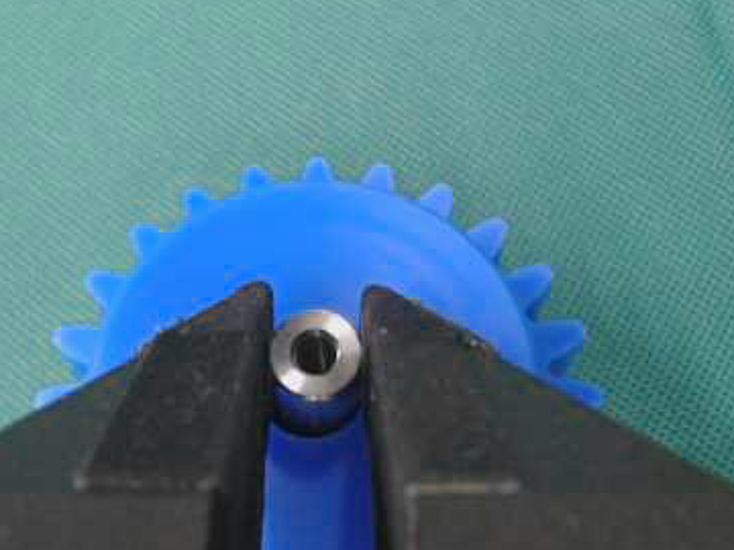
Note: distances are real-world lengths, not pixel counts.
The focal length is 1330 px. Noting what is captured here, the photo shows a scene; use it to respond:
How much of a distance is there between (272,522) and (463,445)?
63 millimetres

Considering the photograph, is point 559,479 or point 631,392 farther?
point 631,392

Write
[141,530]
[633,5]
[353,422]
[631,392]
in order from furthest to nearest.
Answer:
[633,5]
[631,392]
[353,422]
[141,530]

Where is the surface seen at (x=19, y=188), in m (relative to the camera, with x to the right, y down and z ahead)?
(-0.061, -0.015, 0.229)

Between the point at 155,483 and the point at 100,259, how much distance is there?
133mm

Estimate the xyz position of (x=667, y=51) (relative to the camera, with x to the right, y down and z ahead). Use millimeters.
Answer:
(53, -40, 238)

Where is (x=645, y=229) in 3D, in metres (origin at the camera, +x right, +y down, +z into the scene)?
(0.047, -0.008, 0.226)

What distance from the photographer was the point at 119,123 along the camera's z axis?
0.234m

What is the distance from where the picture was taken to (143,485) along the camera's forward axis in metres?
0.095

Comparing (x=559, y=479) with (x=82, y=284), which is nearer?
(x=559, y=479)

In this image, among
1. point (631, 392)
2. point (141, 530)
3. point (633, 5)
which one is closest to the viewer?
point (141, 530)

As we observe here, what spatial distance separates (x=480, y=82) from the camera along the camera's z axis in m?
0.236

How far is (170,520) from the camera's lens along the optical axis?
0.091 metres

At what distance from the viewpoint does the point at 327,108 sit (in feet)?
0.770

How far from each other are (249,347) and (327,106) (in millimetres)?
113

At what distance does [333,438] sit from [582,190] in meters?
0.085

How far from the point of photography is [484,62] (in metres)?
0.238

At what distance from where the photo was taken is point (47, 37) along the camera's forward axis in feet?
0.787

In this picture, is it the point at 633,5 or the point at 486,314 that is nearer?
the point at 486,314

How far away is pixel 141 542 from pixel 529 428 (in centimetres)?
3.5

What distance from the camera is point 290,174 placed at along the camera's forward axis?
0.230m

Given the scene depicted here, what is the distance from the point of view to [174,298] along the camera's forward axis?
176 mm

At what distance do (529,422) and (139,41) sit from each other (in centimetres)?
15.2
